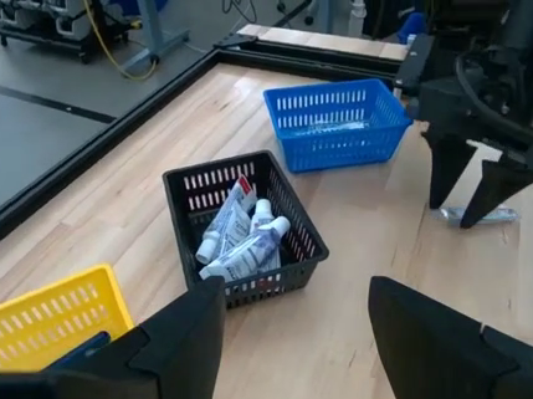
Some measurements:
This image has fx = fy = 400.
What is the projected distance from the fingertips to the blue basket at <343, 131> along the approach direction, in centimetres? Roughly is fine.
Around 35cm to go.

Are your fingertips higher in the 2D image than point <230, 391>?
Yep.

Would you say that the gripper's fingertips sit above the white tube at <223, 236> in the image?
Nope.

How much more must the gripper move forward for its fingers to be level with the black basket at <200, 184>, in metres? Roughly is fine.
Approximately 0.31m.

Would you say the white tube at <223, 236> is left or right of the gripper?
The answer is left.

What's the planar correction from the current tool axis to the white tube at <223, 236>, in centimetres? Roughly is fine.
It's 5cm left and 8cm down in the gripper's frame.

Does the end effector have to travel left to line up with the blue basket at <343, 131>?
Nope.

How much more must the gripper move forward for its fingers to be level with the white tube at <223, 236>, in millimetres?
Approximately 252mm.

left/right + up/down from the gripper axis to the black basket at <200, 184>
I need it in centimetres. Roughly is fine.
Move 8cm left and 4cm down.

